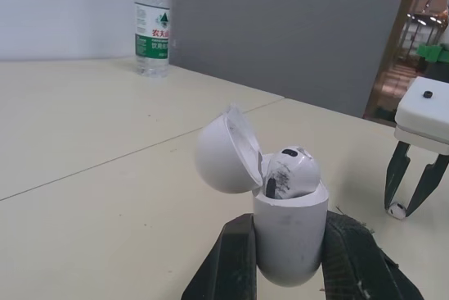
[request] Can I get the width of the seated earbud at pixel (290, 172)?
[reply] 1.4 centimeters
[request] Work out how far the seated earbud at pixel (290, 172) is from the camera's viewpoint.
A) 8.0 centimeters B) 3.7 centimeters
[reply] A) 8.0 centimeters
